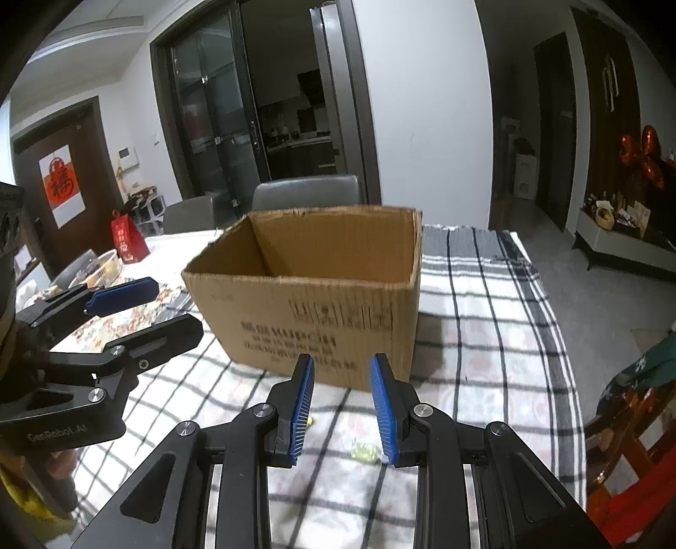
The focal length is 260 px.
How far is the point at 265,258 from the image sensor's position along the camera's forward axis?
0.38 metres

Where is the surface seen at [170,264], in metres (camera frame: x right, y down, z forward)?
(-0.505, -0.079, 0.648)

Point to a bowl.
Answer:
[91, 268]

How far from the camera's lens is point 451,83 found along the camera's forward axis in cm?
82.7

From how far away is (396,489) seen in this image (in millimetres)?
178

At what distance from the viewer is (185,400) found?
27.9 centimetres

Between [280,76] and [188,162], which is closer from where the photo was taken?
[188,162]

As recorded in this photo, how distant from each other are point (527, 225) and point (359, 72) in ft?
6.83

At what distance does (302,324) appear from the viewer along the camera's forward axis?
0.707 feet

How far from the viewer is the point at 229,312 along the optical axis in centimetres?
24.2

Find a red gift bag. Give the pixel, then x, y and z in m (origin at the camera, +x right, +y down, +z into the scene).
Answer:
(127,241), at (-0.772, -0.178, 0.691)

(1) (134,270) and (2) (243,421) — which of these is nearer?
(2) (243,421)

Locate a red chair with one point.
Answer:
(634,448)

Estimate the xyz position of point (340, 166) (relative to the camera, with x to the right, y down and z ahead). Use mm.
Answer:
(-6, -790, 1521)

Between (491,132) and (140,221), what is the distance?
257.5cm

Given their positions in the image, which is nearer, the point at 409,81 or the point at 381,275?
the point at 381,275

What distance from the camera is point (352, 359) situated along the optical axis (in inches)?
8.96

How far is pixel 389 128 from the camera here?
107.1 centimetres

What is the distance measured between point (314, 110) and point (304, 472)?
4.02 m

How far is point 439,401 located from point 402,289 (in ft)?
0.51

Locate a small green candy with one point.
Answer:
(366,452)
